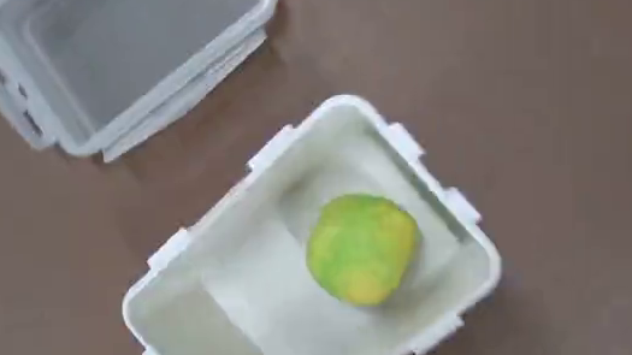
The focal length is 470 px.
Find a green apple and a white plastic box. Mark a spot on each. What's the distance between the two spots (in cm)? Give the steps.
Green apple: at (362, 248), depth: about 33.2 cm
White plastic box: at (241, 190), depth: about 29.2 cm
Difference across the image: about 8.6 cm
Depth difference = 33.2 - 29.2 = 4.0 cm
Straight-line distance = sqrt(difference across the image^2 + depth difference^2) = sqrt(8.6^2 + 4.0^2) = 9.5 cm
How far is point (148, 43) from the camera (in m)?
0.390
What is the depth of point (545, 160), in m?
0.363
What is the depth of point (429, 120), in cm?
37.0
